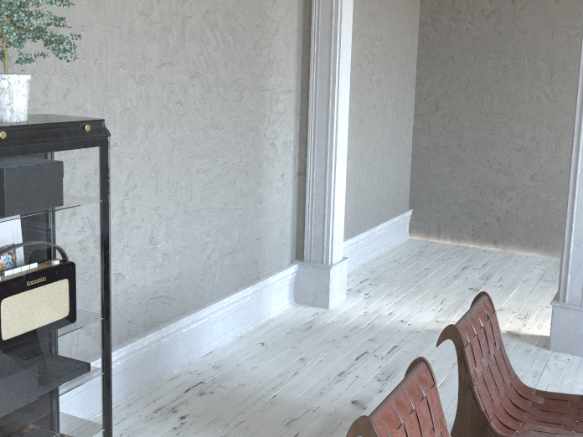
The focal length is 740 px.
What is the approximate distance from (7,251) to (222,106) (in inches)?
84.8

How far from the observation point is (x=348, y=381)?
159 inches

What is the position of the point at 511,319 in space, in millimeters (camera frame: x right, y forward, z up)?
(1514, 5044, -697)

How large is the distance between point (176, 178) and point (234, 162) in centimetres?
55

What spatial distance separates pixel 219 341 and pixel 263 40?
184 centimetres

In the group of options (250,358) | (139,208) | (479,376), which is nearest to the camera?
(479,376)

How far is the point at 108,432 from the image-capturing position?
2789 millimetres

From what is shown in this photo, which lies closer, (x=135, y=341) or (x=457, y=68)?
(x=135, y=341)

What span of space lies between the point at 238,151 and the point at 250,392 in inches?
55.8

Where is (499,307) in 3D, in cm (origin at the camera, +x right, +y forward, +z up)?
(150, 528, -64)

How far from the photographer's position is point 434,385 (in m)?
2.48

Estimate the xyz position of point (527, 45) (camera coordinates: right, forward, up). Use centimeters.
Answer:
(213, 650, 156)

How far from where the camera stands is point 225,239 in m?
4.46

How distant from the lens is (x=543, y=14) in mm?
6386

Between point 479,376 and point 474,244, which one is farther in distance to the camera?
point 474,244

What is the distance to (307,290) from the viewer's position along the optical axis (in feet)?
17.2

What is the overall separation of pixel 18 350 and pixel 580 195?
321 centimetres

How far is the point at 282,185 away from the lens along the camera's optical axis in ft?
16.4

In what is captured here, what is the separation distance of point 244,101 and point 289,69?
1.90 ft

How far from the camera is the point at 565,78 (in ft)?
21.0

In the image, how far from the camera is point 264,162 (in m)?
4.74

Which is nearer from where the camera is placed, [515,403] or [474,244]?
[515,403]

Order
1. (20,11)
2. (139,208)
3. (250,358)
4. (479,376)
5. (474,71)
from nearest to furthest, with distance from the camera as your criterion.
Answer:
(20,11) → (479,376) → (139,208) → (250,358) → (474,71)
